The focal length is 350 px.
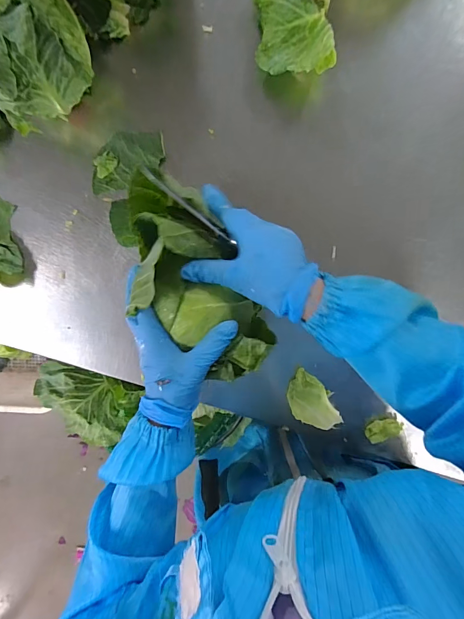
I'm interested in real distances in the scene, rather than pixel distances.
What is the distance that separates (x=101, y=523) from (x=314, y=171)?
477 mm

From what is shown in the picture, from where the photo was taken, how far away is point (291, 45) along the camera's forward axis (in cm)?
43.3

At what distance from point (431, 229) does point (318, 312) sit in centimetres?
24.9

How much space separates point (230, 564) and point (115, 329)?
14.49 inches

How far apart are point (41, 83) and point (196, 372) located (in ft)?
1.17

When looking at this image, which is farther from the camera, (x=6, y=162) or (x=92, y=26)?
(x=6, y=162)

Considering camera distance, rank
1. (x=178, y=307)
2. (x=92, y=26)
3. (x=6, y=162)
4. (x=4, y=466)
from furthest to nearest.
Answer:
(x=4, y=466) → (x=6, y=162) → (x=92, y=26) → (x=178, y=307)

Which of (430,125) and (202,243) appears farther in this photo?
(430,125)

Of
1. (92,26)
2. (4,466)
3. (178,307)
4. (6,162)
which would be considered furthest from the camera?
(4,466)

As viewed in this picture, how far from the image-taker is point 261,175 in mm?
462

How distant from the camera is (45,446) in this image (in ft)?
4.78

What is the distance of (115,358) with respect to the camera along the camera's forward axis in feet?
1.65

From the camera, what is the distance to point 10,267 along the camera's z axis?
0.48m

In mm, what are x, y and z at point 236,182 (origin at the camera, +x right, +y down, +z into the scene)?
(5, -166, 461)

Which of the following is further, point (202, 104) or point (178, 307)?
point (202, 104)

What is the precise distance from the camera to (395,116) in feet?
1.50

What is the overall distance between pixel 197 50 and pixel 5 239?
36.4 cm

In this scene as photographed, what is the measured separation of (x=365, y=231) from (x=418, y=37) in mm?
247

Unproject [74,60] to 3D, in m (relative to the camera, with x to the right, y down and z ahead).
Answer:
(-0.178, -0.280, 0.393)

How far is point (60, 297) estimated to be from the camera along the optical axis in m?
0.50

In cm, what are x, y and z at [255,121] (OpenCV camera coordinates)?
(3.0, -24.7, 46.0)

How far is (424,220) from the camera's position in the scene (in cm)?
45.8

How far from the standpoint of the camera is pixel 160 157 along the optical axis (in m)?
0.46
